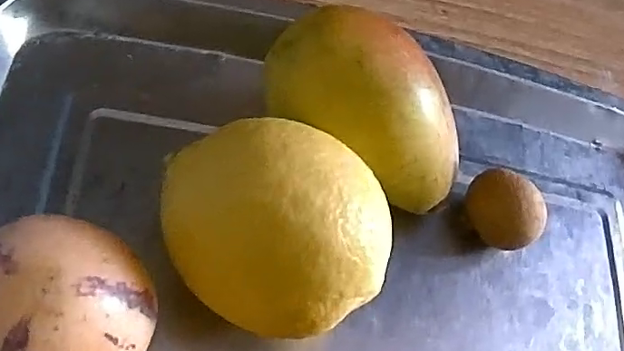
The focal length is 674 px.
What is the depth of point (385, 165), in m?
0.197
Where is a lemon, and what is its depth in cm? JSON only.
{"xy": [275, 226], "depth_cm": 15.9}
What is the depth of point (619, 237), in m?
0.265
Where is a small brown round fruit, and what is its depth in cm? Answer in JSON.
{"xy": [505, 209], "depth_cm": 22.3}
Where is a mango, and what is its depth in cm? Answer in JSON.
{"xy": [363, 103], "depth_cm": 18.6}
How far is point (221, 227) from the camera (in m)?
0.159
